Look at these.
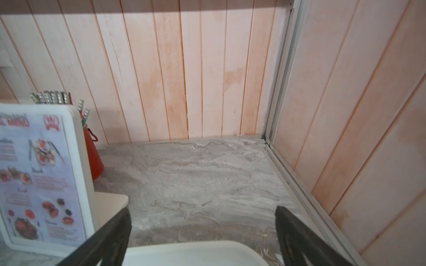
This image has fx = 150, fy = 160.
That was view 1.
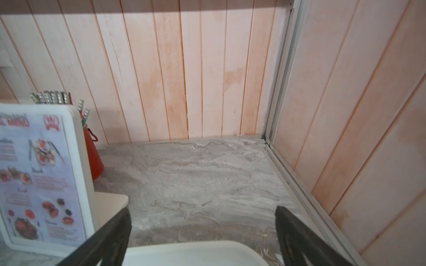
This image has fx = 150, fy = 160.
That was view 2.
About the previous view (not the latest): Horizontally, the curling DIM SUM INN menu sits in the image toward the left.
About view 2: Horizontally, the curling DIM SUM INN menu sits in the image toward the left.
